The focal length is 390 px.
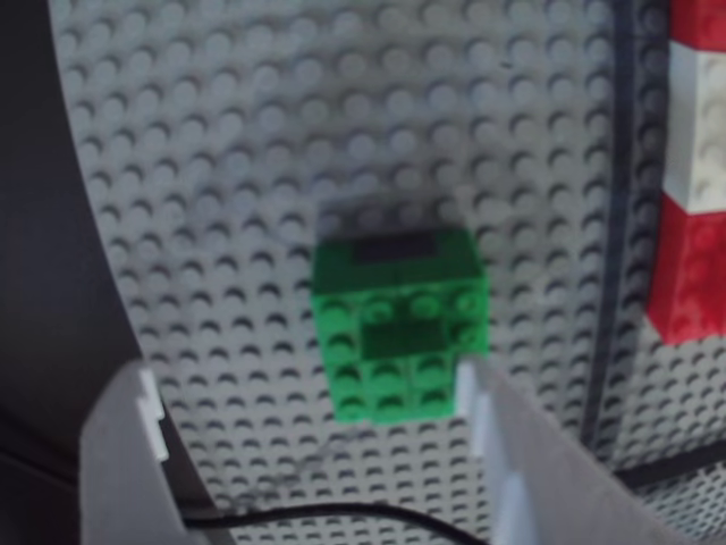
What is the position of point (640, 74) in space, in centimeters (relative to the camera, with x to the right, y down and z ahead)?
(8.7, -6.3, 11.0)

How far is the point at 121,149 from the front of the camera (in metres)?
0.118

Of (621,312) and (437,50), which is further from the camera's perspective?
(621,312)

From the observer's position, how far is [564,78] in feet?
0.358

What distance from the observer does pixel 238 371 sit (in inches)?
6.11

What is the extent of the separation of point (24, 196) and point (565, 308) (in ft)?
0.623

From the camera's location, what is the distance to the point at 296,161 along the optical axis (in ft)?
0.386

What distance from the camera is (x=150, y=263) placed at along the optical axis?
13.3cm

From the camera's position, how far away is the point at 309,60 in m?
0.106

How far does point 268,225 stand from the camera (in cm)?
12.7

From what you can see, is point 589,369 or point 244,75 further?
point 589,369

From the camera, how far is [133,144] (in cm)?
11.7

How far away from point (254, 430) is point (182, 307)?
65mm

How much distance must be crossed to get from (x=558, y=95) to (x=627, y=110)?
0.075 feet

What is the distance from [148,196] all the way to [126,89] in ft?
0.098

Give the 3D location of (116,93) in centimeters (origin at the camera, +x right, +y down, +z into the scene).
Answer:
(-6.1, -5.8, 11.1)

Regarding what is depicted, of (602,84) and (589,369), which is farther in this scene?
(589,369)
